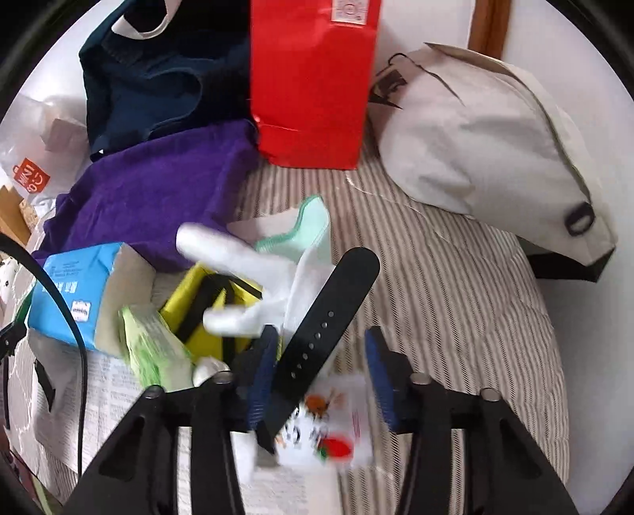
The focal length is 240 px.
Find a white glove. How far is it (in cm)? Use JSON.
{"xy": [291, 287], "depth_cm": 12.8}
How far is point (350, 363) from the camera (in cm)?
15.9
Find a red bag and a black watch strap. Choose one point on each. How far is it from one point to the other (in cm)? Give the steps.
Red bag: at (335, 65), depth ≈ 15.6 cm
Black watch strap: at (337, 303), depth ≈ 11.4 cm
Gap across the image ≈ 19.3 cm
Depth gap = 15.6 - 11.4 = 4.2 cm
Distance = √(gap across the image² + depth gap²) = √(19.3² + 4.2²) = 19.8 cm
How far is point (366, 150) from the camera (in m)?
0.29
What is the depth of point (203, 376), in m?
0.11
